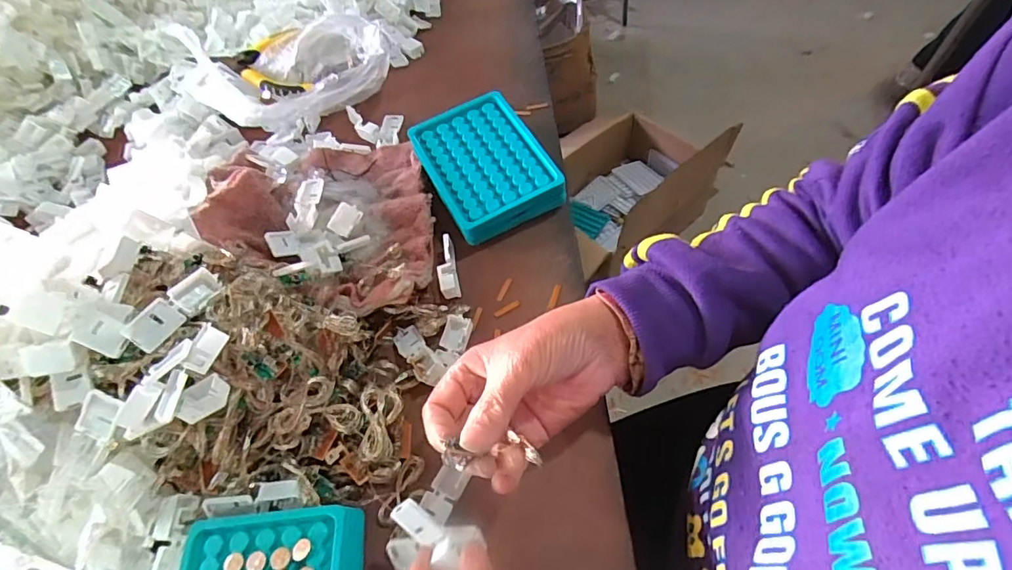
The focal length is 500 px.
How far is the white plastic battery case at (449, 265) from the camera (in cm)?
41.4
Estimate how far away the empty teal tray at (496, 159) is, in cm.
45.2
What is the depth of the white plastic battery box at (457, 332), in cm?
38.2
